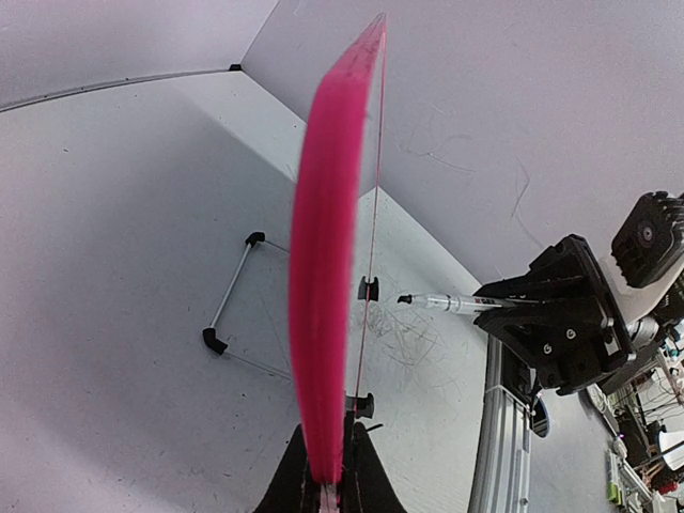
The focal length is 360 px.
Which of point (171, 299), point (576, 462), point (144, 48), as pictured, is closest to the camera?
point (171, 299)

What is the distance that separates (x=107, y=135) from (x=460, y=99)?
580mm

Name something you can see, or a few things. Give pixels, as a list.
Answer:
- wire stand (215, 342)
- pink band (326, 267)

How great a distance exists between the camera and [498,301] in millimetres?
192

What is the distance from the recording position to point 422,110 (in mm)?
647

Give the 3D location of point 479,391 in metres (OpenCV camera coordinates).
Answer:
(0.214, 0.208, 0.477)

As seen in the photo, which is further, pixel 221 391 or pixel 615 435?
pixel 615 435

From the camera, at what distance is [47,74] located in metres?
0.330

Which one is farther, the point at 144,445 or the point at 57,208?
the point at 57,208

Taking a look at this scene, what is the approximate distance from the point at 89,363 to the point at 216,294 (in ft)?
0.455

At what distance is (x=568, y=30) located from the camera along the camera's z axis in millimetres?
470

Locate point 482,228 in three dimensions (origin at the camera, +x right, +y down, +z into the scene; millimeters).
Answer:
(303, -44, 695)

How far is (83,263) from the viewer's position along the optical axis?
0.260m

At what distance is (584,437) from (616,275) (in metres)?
0.661

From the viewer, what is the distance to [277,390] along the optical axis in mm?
302

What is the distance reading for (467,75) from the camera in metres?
0.585

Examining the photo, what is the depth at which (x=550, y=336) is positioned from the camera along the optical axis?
201mm

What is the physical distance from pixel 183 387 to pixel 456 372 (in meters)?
0.373
